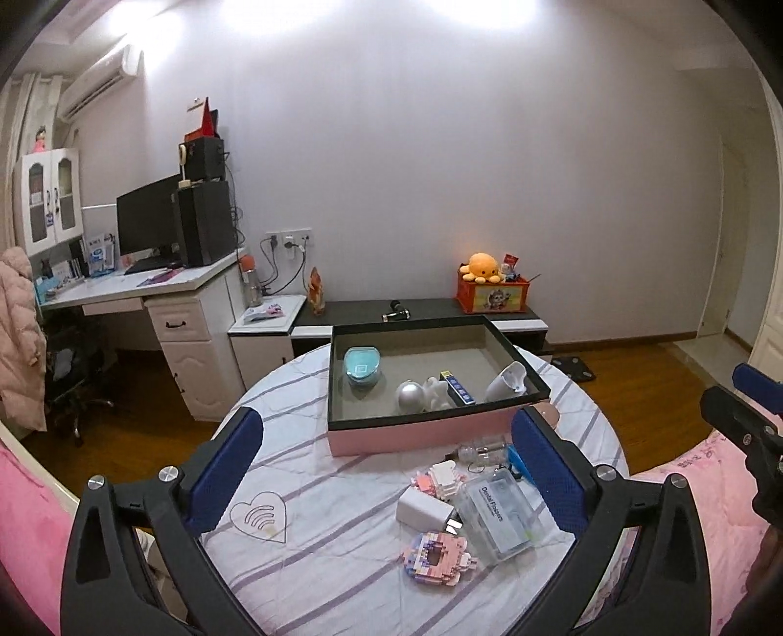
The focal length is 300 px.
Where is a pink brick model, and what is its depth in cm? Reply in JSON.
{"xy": [436, 558], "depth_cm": 19.8}
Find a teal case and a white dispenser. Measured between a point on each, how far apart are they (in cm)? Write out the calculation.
Teal case: pixel (361, 368), depth: about 44.3 cm
White dispenser: pixel (507, 382), depth: about 40.0 cm
Difference across the image: about 21.0 cm
Depth difference = 44.3 - 40.0 = 4.3 cm
Straight-line distance = sqrt(difference across the image^2 + depth difference^2) = sqrt(21.0^2 + 4.3^2) = 21.4 cm
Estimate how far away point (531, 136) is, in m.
1.23
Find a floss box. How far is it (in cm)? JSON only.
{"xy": [499, 514], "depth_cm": 22.0}
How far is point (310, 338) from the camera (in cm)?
126.8
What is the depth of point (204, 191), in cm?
104.2
